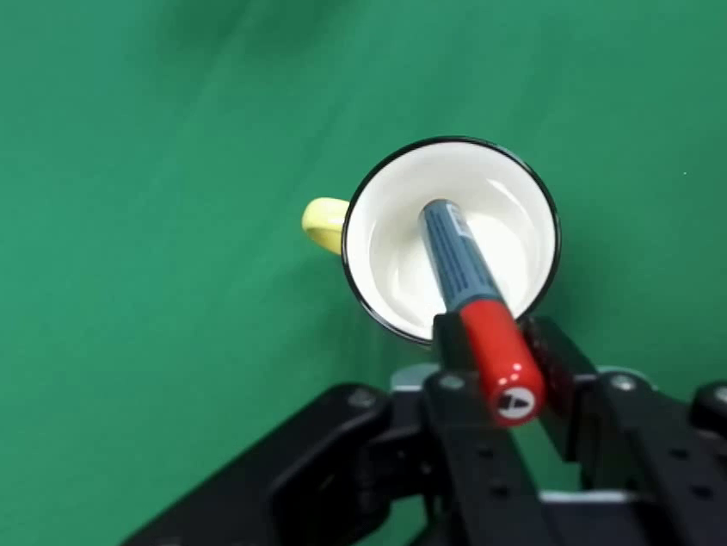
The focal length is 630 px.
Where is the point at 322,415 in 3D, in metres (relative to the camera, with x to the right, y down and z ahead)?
(-0.007, 0.026, 0.115)

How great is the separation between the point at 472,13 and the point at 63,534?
0.394 meters

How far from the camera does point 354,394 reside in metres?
0.120

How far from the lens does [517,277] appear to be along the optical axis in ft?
0.854

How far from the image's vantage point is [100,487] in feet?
1.216

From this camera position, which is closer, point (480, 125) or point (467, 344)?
point (467, 344)

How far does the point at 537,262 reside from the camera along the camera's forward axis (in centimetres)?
25.8

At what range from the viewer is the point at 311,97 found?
0.401 m

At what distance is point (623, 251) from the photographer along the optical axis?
0.338 metres

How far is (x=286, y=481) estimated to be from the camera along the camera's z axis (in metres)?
0.097

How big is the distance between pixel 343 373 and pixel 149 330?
0.125 meters

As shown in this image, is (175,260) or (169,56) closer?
(175,260)

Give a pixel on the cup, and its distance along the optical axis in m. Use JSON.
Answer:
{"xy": [387, 221], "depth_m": 0.273}

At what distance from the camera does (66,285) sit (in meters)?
0.407

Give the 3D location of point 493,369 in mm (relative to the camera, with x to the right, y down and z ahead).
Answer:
(31, 23, 150)

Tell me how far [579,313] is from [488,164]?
0.380 ft

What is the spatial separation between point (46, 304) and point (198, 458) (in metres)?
0.144

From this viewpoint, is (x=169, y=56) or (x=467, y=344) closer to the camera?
(x=467, y=344)
